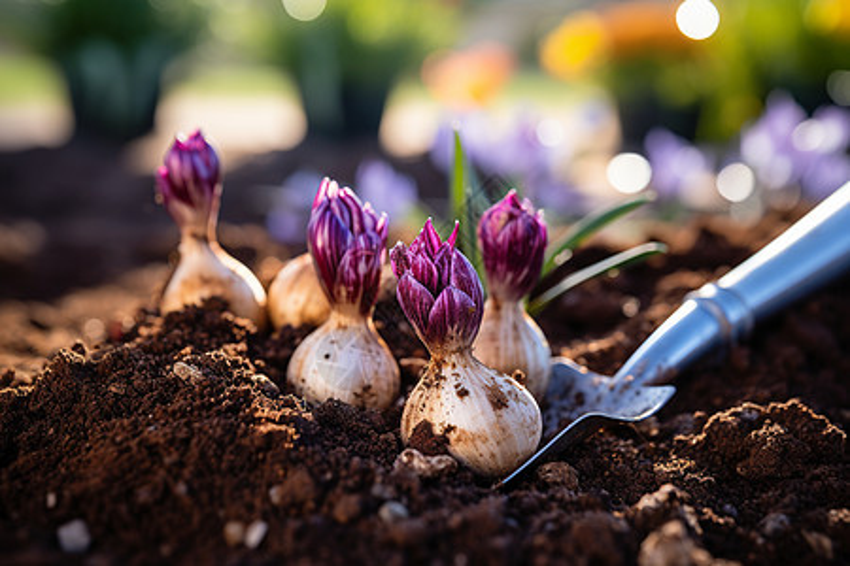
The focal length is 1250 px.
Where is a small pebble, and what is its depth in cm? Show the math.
Location: (424, 463)
Endpoints: (395, 461), (456, 466)
Size in the image = √((456 - 395)² + (466 - 461)²) = 61 px
Physical size ≈ 1.7 cm
Depth = focal length · physical size / size in the image = 1250 · 1.7 / 61 = 34.8 cm
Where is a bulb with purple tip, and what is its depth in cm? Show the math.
Location: (452, 366)
Endpoints: (416, 238), (497, 474)
Size in the image = √((497 - 416)² + (474 - 238)²) = 250 px
Physical size ≈ 7.2 cm
Depth = focal length · physical size / size in the image = 1250 · 7.2 / 250 = 36.0 cm
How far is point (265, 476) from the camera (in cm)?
33.8
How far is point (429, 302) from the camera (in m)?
0.357
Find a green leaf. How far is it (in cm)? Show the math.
Location: (465, 204)
Endpoints: (456, 131), (478, 272)
Size in the image = √((478 - 456)² + (272 - 131)²) = 143 px
Physical size ≈ 5.0 cm
Depth = focal length · physical size / size in the image = 1250 · 5.0 / 143 = 43.7 cm
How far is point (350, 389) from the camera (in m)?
0.379
